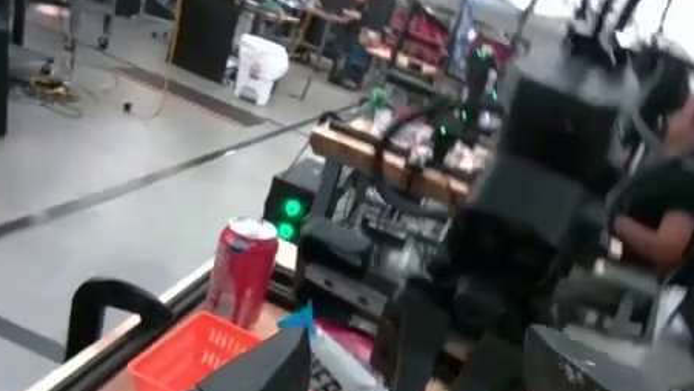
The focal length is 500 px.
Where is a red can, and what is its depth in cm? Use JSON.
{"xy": [245, 257], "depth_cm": 53.6}
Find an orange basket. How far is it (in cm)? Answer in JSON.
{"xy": [205, 342], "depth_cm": 50.3}
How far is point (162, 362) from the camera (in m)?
0.45
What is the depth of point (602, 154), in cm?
22.9
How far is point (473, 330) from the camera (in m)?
0.22
